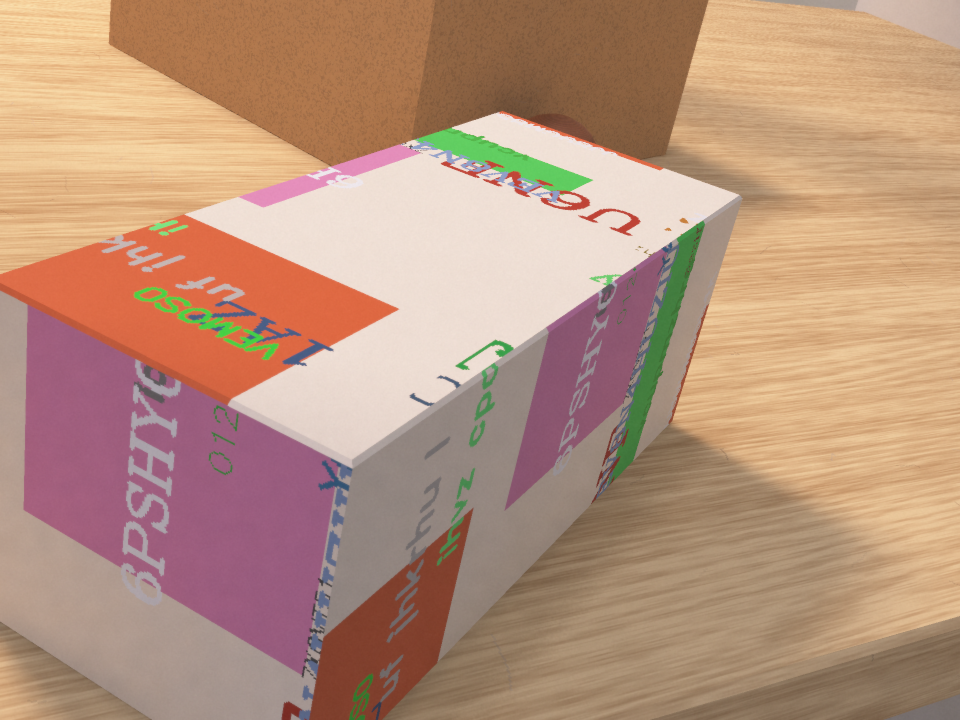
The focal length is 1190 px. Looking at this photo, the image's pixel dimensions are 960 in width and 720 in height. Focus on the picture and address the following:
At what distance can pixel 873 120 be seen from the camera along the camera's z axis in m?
0.743

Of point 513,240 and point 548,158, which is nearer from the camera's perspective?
point 513,240

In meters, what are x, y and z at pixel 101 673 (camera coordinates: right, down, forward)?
(-0.068, 0.056, 0.214)

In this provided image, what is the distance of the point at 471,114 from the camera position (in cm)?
46.3

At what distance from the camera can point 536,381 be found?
0.223 metres

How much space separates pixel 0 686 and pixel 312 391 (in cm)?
8.5

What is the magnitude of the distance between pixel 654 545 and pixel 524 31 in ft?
0.811

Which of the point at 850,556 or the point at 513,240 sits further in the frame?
the point at 850,556

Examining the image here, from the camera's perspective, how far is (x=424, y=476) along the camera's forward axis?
0.192 m

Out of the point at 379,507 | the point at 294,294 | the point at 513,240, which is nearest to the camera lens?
the point at 379,507

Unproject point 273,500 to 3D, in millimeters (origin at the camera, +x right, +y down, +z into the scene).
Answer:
(-31, 21, 177)

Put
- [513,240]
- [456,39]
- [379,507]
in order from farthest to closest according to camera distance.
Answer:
1. [456,39]
2. [513,240]
3. [379,507]

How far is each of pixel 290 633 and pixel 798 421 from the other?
0.219 meters

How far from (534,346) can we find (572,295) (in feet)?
0.076

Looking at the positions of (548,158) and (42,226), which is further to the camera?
(42,226)

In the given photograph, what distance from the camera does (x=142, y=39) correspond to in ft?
1.793

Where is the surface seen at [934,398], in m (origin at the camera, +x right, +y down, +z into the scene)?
(0.152, 0.013, 0.396)

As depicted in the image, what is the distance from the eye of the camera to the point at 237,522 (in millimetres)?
183

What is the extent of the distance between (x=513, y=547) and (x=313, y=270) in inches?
2.97

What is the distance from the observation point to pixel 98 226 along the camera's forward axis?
0.387m

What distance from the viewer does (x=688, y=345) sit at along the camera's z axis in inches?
12.81

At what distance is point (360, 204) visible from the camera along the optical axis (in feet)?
0.834

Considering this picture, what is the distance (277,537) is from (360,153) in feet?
1.002
